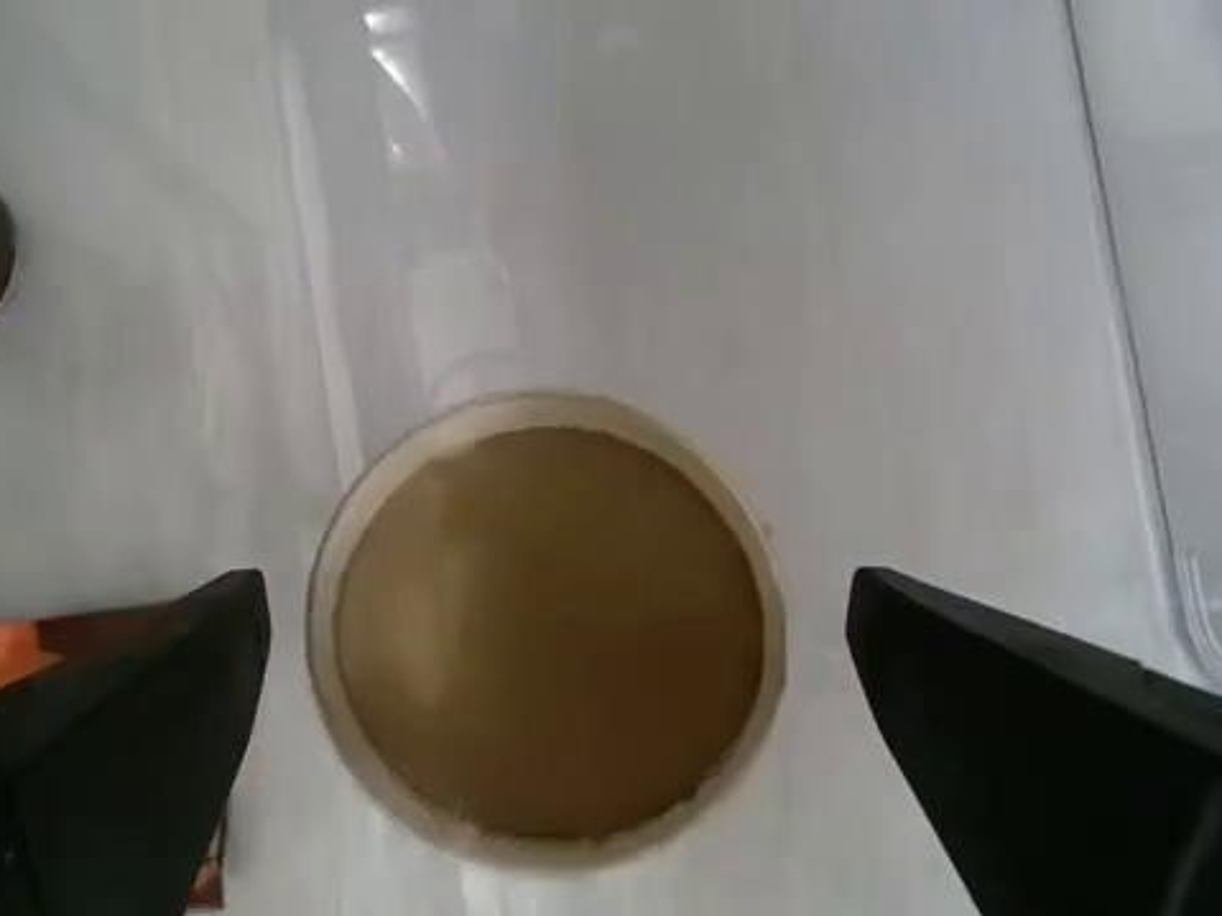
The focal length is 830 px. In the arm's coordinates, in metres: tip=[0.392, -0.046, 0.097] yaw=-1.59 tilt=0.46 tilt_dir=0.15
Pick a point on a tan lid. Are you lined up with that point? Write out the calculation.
Tan lid: pixel (547, 626)
Where the gripper would land: (573, 602)
Gap right in the picture: about -0.004 m
Gap up in the picture: about -0.003 m
Picture right, in the arm's axes = (cos(yaw), sin(yaw)) = (cos(-1.59), sin(-1.59)) = (-0.019, -1.000)
Picture up, in the arm's axes = (-sin(yaw), cos(yaw)) = (1.000, -0.019)
Move = gap right * picture right + gap up * picture up = -0.004 * (-0.019, -1.000) + (-0.003) * (1.000, -0.019) = (-0.003, 0.004) m
Goal = tip + move = (0.392, -0.046) + (-0.003, 0.004) = (0.389, -0.042) m
Length of the move = sqrt((-0.003)^2 + 0.004^2) = 0.005 m
Lined up (within 0.02 m)? 0.005 < 0.02, so yes
